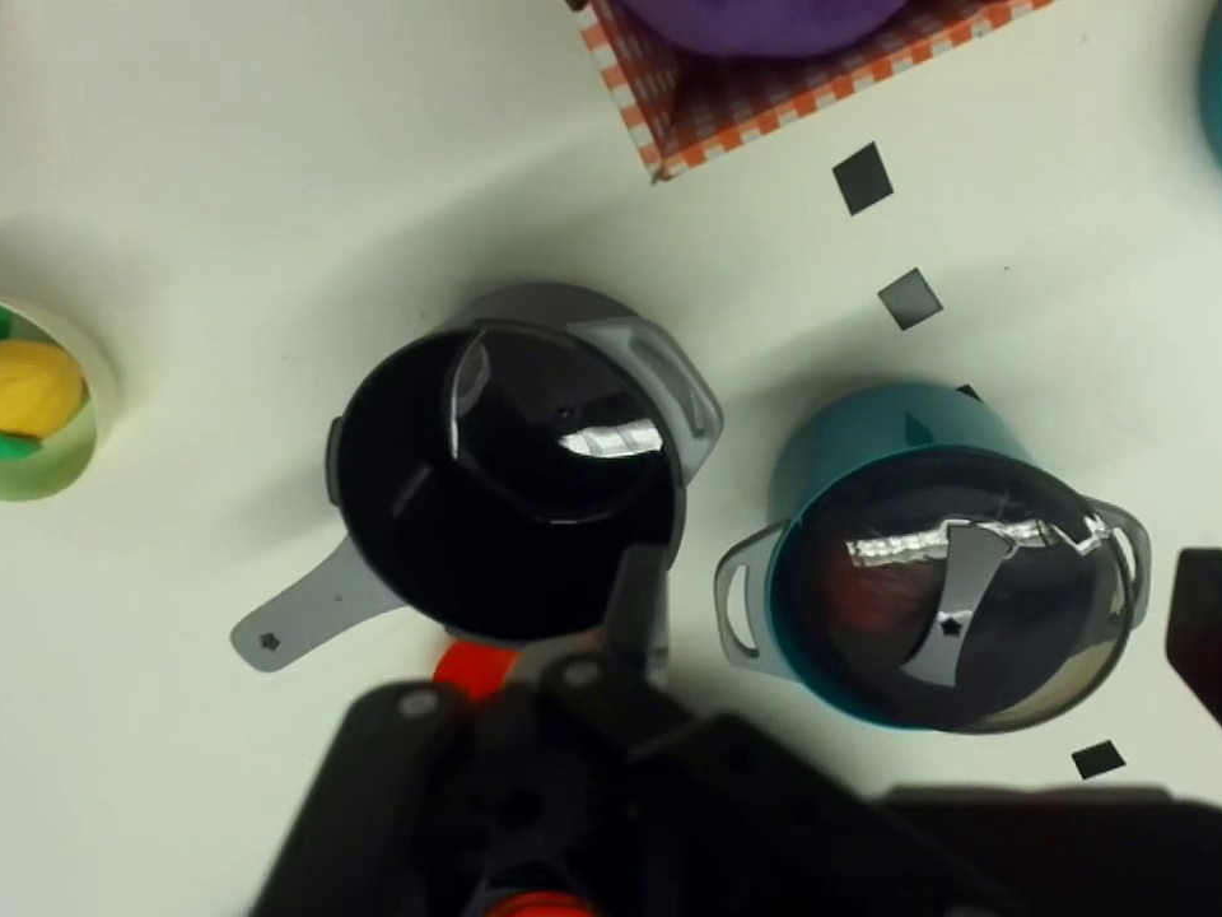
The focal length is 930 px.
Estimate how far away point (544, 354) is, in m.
0.36
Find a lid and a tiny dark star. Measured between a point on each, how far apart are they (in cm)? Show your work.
Lid: at (920, 586), depth ~ 31.4 cm
Tiny dark star: at (952, 628), depth ~ 31.2 cm
Offset across the image ~ 1.7 cm
Depth offset = 31.4 - 31.2 = 0.2 cm
Total distance = sqrt(offset across the image**2 + depth offset**2) = sqrt(1.7**2 + 0.2**2) = 1.7 cm
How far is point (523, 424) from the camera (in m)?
0.38
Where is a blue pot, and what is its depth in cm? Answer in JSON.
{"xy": [895, 427], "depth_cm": 32.0}
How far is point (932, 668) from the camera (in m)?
0.32
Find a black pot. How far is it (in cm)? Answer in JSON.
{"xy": [505, 484], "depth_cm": 38.5}
